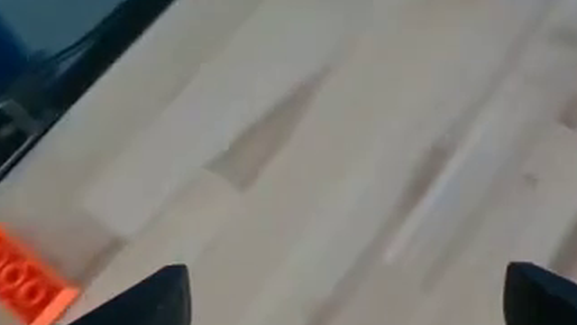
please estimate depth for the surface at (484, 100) That's 40.6 centimeters.
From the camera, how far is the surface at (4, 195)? Maybe 38.0 centimeters.
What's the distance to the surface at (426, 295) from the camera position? 35.8 centimeters or so.
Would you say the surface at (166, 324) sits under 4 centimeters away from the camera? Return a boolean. false
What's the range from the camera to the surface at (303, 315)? It's roughly 35.3 centimeters from the lens.
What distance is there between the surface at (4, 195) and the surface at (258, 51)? About 19.5 centimeters, straight-line.
